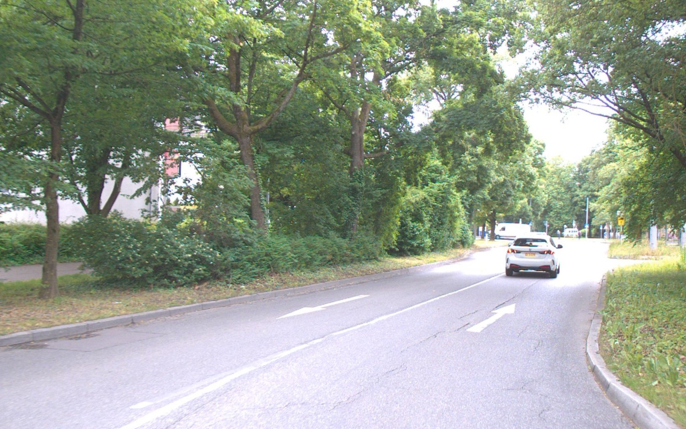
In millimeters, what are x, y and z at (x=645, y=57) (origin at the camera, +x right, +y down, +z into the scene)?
(6465, -3187, 14306)

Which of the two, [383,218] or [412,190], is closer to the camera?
[383,218]

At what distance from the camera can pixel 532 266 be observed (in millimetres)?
23215

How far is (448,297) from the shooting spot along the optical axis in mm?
15441

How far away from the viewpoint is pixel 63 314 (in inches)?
404

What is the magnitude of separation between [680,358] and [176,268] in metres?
9.80

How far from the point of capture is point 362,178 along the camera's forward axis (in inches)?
960

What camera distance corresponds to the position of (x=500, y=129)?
2520 centimetres

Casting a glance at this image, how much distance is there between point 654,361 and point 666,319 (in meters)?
4.61

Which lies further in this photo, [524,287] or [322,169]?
[322,169]

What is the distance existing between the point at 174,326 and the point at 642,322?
7.18 m

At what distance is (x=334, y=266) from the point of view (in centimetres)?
2118

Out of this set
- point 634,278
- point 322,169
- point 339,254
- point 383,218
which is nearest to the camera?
point 634,278

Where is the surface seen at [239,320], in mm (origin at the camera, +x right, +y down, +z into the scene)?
(-1766, 1730, 11429)

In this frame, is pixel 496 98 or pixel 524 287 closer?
pixel 524 287

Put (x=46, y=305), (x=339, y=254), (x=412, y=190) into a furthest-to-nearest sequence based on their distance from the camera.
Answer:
(x=412, y=190) → (x=339, y=254) → (x=46, y=305)

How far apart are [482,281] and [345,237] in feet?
15.4

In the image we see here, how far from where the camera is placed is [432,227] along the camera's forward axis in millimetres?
36175

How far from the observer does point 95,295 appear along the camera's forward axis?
42.3 ft

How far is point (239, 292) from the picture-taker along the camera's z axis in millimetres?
14568

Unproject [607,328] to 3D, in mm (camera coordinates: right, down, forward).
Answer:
(4056, 1668, 10220)

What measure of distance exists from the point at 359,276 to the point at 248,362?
13.2 metres

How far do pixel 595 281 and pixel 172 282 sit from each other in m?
13.7
